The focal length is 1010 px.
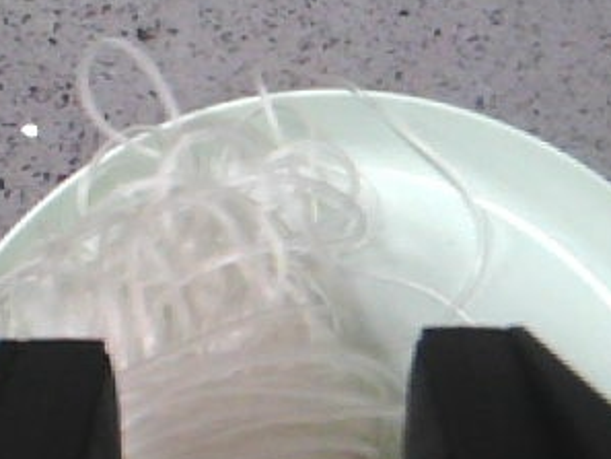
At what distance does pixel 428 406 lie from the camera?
102mm

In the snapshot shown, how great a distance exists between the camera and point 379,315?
0.239 m

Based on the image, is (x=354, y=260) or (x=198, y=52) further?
(x=198, y=52)

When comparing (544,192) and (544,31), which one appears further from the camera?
(544,31)

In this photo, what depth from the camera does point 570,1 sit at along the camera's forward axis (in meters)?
0.273

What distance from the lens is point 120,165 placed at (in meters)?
0.229

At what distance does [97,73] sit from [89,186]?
47mm

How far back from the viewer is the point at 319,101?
0.238 m

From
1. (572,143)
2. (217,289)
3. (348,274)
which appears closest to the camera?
(217,289)

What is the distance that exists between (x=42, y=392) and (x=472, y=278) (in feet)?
0.508

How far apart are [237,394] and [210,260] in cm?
4.5

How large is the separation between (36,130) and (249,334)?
98mm

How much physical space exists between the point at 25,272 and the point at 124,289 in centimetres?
2.5

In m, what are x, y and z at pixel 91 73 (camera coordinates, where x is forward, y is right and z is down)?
(0.261, -0.056, -0.041)

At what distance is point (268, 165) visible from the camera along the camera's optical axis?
24.2 centimetres

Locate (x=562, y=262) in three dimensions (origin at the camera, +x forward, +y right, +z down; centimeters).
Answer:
(24.0, 5.9, 0.7)

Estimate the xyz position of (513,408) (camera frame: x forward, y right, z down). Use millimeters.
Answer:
(100, 20, 17)

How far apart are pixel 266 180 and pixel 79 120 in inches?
2.13

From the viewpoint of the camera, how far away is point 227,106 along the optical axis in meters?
0.237

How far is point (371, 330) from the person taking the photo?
9.34 inches

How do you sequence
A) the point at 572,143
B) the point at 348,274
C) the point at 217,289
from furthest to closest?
the point at 572,143, the point at 348,274, the point at 217,289

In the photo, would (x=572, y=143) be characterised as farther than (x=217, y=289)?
Yes

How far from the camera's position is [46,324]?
0.706 feet
